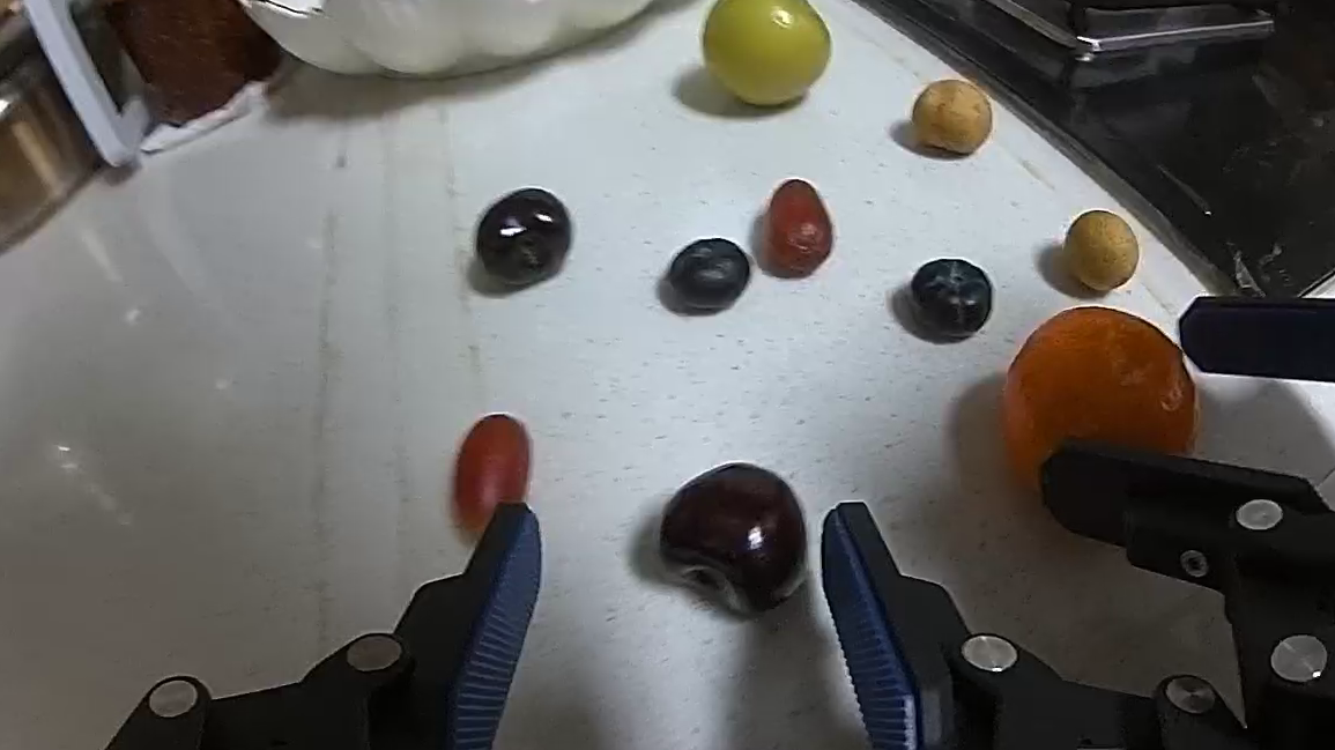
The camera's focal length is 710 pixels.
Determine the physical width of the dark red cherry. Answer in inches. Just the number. 1.1
